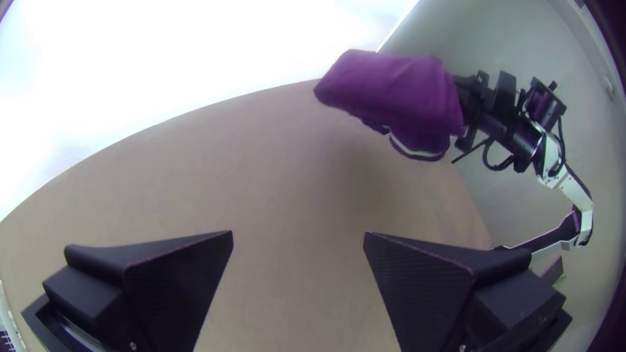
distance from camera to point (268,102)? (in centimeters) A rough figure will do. About 44 cm.
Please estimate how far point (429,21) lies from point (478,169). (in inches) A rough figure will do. ~47 in
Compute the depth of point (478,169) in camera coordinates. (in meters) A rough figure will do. Close to 1.38 m.
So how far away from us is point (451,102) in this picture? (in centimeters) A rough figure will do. About 21 cm from the camera.
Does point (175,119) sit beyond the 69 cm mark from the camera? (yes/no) No
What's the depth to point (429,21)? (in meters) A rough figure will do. 1.03 m from the camera.
